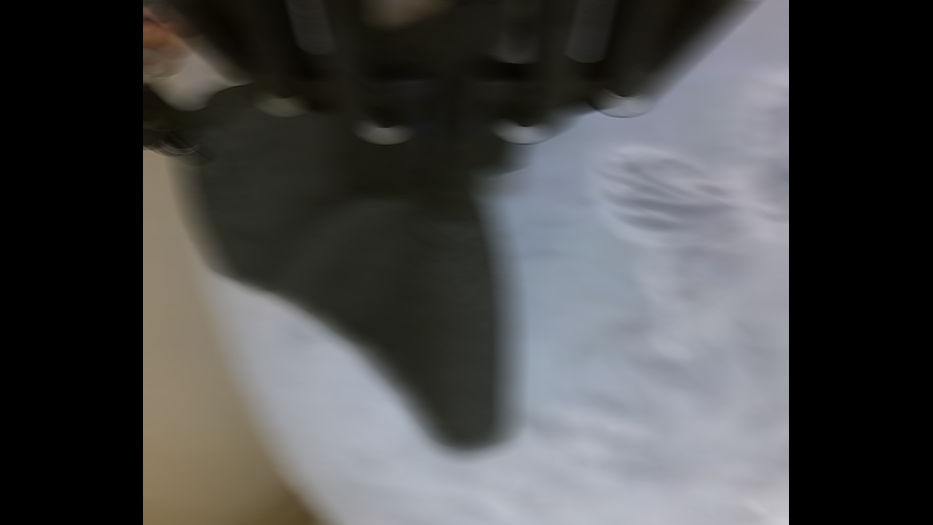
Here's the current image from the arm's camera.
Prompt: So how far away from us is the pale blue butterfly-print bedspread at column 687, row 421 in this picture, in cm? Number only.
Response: 13.0

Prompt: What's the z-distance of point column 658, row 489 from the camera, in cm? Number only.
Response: 15.0

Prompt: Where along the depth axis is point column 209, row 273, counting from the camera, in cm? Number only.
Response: 51.3

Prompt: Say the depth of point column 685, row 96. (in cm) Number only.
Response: 9.4

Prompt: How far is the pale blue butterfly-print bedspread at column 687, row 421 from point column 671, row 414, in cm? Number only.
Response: 1.2

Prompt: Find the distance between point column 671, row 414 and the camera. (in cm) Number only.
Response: 13.5

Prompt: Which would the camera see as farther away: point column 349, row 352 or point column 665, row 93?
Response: point column 349, row 352

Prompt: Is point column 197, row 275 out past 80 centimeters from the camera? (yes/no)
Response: Yes

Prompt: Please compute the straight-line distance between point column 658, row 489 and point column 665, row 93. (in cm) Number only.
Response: 22.7

